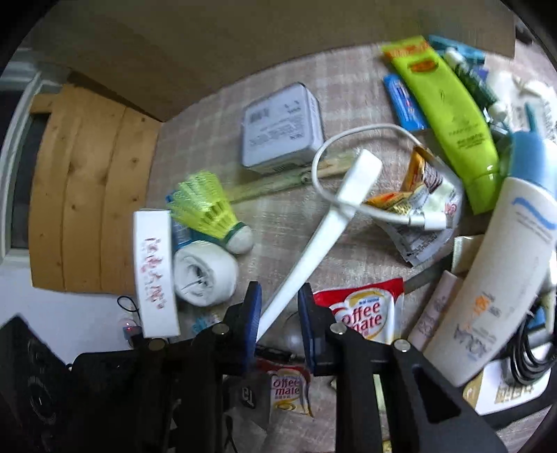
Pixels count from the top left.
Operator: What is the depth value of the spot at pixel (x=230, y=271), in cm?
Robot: 17.9
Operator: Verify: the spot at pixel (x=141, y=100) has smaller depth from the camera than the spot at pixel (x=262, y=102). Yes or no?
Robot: no
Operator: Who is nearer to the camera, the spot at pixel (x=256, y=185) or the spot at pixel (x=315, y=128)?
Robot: spot at pixel (x=315, y=128)
